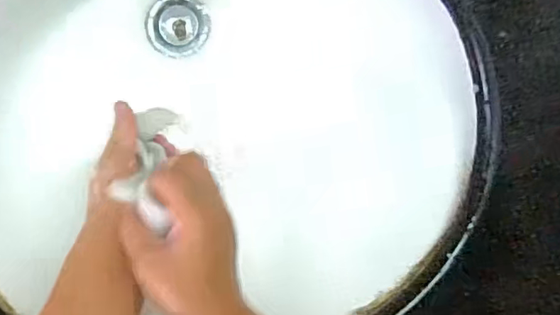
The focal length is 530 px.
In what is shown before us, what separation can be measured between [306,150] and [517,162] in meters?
0.172

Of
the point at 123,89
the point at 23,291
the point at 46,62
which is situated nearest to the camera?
the point at 23,291

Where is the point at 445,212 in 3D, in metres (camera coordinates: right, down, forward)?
(0.137, 0.047, 0.483)

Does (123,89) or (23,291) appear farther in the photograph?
(123,89)

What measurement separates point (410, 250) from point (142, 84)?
11.48 inches

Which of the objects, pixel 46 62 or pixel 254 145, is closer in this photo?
pixel 46 62

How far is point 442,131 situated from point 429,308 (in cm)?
14.9

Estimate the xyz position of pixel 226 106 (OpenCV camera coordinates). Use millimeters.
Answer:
(-55, -50, 526)

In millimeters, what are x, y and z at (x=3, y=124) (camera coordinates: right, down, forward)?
(-237, -28, 423)

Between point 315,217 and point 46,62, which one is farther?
point 315,217

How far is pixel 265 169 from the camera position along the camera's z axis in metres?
0.517

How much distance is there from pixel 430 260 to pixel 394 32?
0.653 ft

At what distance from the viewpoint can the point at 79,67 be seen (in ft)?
1.569

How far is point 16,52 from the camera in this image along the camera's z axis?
0.433m

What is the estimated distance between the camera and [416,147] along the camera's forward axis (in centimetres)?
49.5

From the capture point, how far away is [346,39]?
0.511 meters

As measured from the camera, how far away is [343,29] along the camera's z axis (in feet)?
1.676

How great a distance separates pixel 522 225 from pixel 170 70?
0.339m

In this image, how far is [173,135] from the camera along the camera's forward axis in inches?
20.02

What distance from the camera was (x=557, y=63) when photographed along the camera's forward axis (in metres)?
0.470

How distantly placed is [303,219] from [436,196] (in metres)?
0.117

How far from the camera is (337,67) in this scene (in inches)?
20.44

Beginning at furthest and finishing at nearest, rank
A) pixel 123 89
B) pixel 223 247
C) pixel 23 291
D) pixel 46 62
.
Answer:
1. pixel 123 89
2. pixel 46 62
3. pixel 23 291
4. pixel 223 247
